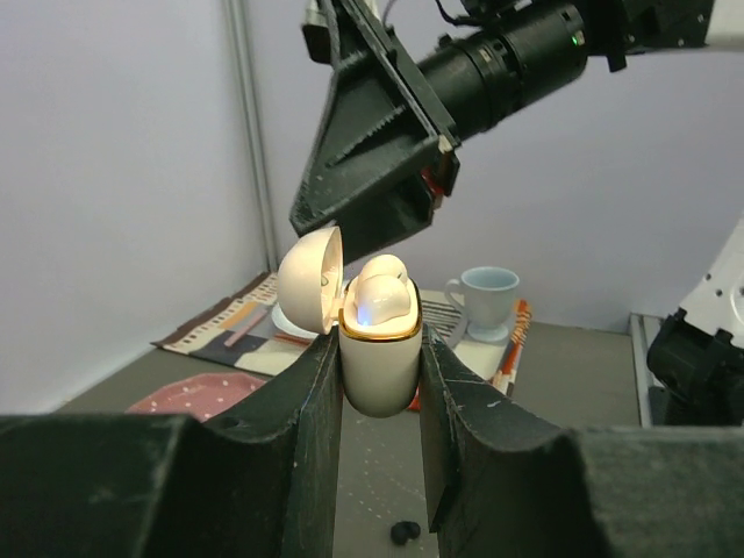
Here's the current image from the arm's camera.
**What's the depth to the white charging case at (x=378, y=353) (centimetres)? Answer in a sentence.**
Along the camera's viewing axis, the white charging case at (x=378, y=353) is 11.4 centimetres out.

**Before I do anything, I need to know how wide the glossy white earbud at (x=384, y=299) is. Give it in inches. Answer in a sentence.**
A gripper closing on the glossy white earbud at (x=384, y=299) needs an opening of about 0.6 inches.

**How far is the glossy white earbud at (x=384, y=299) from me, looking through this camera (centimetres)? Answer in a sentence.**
The glossy white earbud at (x=384, y=299) lies at roughly 11.6 centimetres from the camera.

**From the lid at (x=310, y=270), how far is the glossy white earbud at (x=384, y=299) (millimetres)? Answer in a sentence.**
A string stretched from the lid at (x=310, y=270) to the glossy white earbud at (x=384, y=299) would measure 20 millimetres.

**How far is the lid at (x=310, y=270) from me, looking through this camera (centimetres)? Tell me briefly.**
The lid at (x=310, y=270) sits 11.4 centimetres from the camera.

